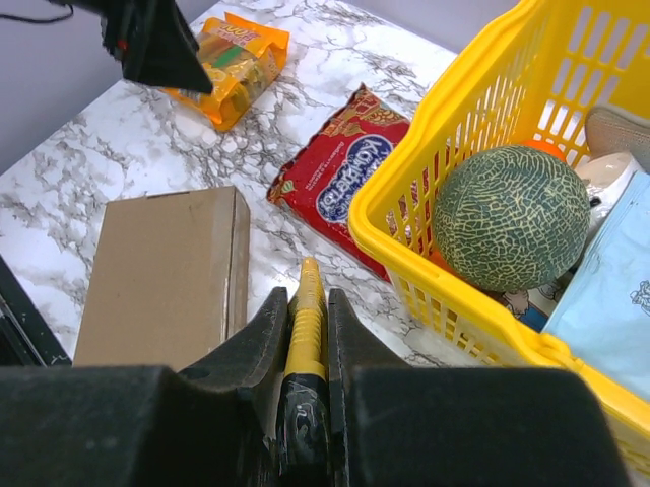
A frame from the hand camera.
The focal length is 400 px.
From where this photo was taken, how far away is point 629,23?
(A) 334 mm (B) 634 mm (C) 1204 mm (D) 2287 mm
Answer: (A) 334 mm
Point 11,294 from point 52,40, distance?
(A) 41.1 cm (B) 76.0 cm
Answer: (A) 41.1 cm
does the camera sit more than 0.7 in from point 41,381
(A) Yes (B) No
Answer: (A) Yes
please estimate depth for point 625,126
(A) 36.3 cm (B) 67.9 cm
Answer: (A) 36.3 cm
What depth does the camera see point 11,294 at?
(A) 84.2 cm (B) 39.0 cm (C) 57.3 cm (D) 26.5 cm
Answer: (C) 57.3 cm
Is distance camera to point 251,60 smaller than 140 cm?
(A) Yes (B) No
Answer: (A) Yes
